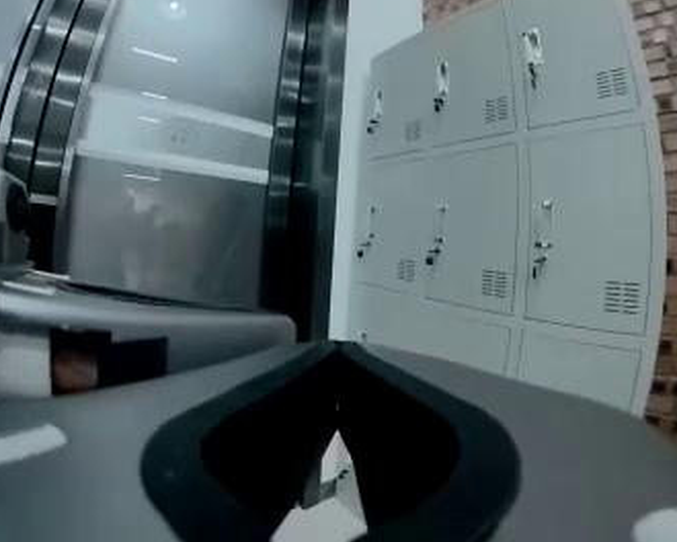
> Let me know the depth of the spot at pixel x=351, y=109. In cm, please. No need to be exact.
104 cm
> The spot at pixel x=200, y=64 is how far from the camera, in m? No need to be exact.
0.89 m
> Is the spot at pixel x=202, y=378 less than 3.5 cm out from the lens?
no
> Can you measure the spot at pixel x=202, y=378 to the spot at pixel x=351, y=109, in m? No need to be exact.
1.15 m
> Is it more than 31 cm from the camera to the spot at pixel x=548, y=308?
yes
